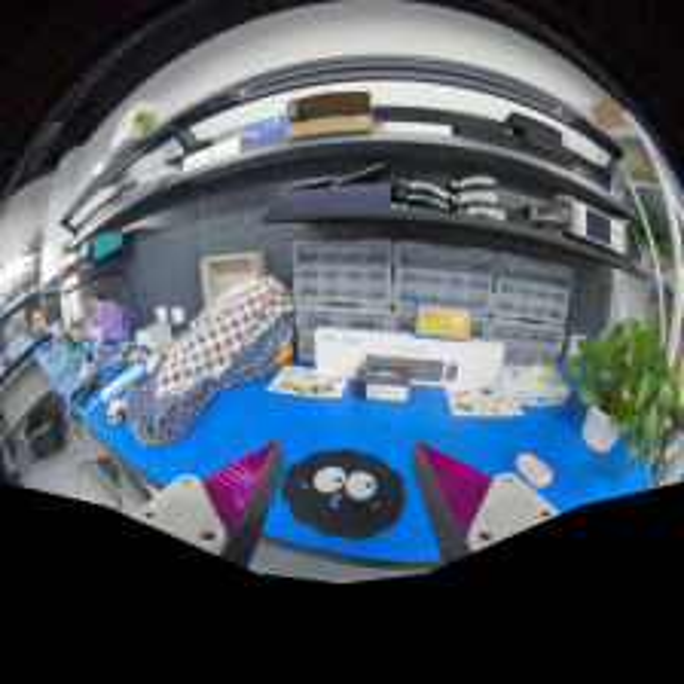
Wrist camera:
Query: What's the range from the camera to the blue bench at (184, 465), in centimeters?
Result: 42.7
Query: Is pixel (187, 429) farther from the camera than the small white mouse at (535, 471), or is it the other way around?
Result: pixel (187, 429)
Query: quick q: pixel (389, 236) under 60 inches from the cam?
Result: yes
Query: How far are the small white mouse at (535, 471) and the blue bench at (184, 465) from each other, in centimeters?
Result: 69.2
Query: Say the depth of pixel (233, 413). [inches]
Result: 24.0
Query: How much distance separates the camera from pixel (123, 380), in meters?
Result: 0.670
